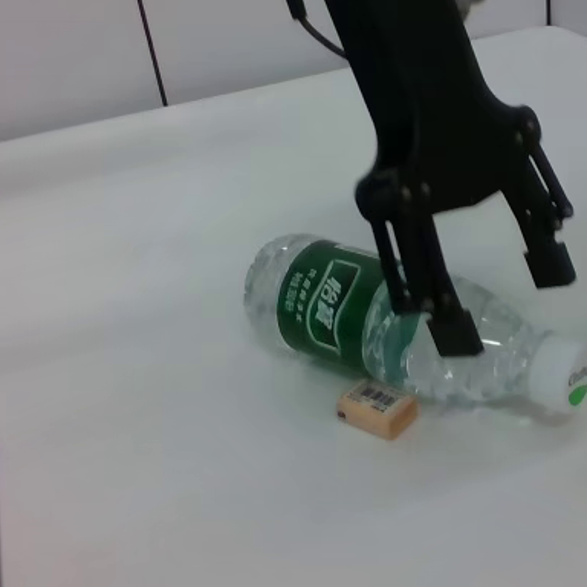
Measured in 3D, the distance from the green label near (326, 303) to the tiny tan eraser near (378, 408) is 6cm.
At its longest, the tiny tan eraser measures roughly 3cm.
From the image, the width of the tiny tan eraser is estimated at 2cm.
